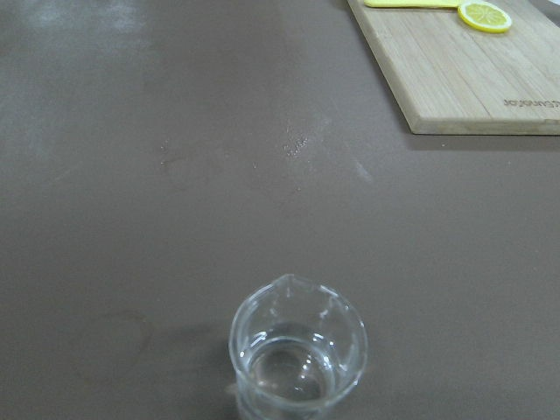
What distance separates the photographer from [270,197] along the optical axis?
278 millimetres

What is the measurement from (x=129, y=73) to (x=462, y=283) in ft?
1.06

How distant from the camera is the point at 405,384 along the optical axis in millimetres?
201

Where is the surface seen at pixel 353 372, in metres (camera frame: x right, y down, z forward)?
(0.036, 0.082, 0.203)

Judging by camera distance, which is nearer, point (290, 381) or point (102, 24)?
point (290, 381)

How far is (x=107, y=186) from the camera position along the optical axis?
0.27 metres

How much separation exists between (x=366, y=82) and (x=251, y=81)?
0.11 metres

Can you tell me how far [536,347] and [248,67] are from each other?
1.052ft

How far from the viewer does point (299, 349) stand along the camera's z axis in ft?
0.68

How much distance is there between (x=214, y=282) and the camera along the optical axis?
23.0 cm

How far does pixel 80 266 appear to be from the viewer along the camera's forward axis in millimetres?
230

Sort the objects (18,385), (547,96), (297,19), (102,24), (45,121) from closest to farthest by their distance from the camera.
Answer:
(18,385), (45,121), (547,96), (102,24), (297,19)

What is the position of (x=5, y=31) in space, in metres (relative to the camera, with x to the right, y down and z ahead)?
(-0.274, -0.177, 0.400)

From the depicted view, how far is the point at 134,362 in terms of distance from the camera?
0.20 meters

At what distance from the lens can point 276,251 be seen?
0.814 ft

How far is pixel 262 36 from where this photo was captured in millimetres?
435

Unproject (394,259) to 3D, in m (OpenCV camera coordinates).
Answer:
(0.070, 0.032, 0.252)

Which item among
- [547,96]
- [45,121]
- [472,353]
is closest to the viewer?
[472,353]

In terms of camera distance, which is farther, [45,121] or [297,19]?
[297,19]

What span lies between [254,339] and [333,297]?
0.171 feet

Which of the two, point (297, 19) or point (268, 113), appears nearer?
point (268, 113)

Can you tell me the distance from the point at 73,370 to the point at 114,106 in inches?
8.51

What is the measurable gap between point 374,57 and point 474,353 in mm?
314
